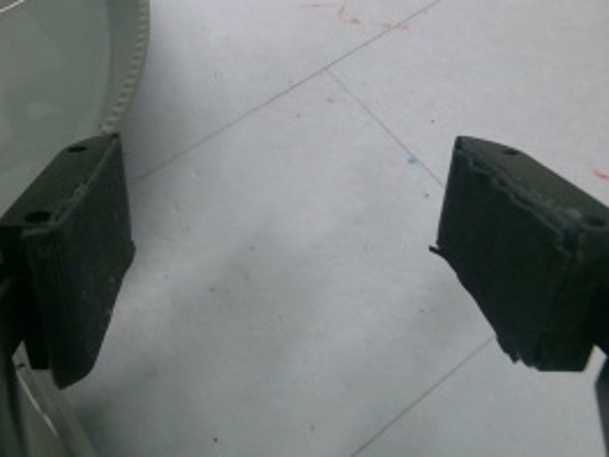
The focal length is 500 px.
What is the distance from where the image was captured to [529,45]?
0.172 m

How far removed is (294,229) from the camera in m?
0.141

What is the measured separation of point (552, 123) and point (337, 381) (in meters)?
0.103

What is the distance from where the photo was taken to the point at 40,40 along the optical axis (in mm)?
163

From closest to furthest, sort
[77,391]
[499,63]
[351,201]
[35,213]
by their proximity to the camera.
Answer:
[35,213] < [77,391] < [351,201] < [499,63]

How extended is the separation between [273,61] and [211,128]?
0.108ft

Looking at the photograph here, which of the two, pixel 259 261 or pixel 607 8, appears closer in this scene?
pixel 259 261

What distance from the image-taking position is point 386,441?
0.121 metres

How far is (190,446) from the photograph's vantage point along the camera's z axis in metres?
0.117

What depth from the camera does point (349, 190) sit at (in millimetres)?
147

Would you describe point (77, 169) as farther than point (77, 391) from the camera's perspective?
No

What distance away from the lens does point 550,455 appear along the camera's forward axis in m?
0.121

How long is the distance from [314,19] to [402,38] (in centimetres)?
3.1

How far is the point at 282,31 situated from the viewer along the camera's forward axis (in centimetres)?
17.1

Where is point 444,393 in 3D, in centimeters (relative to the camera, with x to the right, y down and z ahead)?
(3.3, 4.0, 12.6)

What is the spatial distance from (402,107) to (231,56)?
0.192 feet

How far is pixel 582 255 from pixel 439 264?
64mm

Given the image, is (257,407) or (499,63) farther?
(499,63)

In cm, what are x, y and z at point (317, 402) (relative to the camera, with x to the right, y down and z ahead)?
(0.3, 4.2, 12.3)

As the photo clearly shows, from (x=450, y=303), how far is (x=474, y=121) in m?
0.059

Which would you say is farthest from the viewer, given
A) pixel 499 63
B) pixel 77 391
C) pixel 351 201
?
pixel 499 63

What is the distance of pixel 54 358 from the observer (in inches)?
3.07

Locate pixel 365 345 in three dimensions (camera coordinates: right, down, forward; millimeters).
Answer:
(15, 29, 130)
